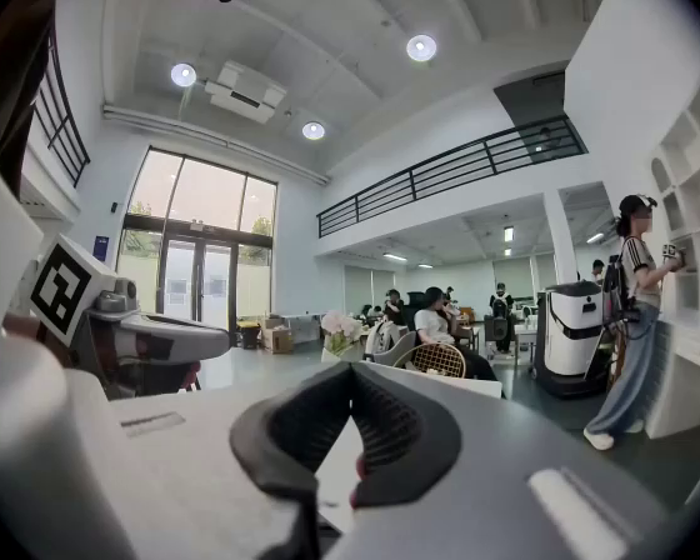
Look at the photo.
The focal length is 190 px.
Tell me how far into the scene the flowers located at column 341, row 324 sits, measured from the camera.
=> 0.58 m
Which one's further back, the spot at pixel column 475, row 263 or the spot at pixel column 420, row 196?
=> the spot at pixel column 475, row 263
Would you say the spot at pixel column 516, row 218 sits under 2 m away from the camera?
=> no
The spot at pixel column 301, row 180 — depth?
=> 5.19 m
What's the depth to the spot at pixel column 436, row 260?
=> 6.38 m
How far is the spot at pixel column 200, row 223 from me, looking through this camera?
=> 3.58 m
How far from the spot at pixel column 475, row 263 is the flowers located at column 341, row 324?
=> 7.17 m
